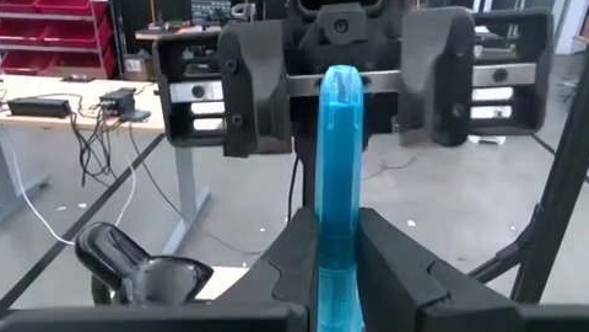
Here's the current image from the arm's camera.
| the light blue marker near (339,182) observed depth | 94 mm |
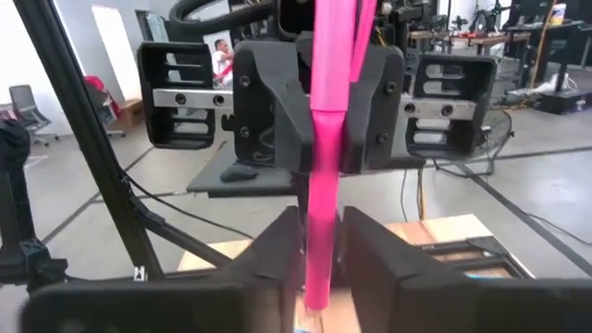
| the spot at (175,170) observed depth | 3482 mm |
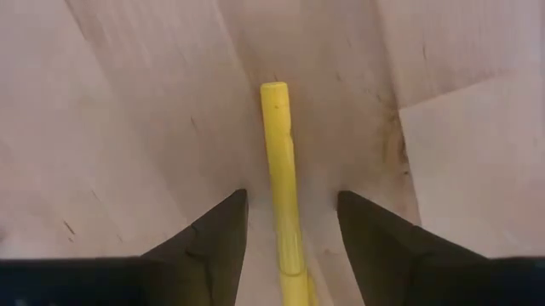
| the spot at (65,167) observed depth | 111 mm |
